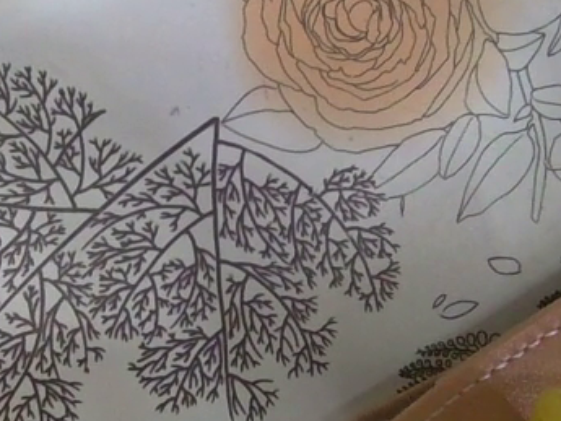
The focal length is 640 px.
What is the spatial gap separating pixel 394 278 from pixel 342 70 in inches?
1.35

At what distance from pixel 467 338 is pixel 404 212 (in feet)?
0.076

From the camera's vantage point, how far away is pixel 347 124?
4.04 inches

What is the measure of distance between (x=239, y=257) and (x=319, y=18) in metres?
0.040

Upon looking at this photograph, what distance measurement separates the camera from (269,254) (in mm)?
101

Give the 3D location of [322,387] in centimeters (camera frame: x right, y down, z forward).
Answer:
(0.7, 2.8, 10.4)

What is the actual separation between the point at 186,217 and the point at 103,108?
21mm

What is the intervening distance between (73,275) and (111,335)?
1.1cm

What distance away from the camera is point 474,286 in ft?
0.351

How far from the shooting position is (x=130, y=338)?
0.099 m

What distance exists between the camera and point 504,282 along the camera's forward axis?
0.353 feet

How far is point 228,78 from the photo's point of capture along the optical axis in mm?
99

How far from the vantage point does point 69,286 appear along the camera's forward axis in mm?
97

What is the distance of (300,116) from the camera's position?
101mm

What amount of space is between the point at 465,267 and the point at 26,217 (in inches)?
2.78

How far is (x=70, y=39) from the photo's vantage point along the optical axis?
0.312 feet

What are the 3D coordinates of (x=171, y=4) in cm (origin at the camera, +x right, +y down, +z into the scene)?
(-1.7, -3.2, 9.7)

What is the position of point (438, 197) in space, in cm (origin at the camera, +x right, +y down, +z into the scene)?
(2.5, -0.2, 10.5)
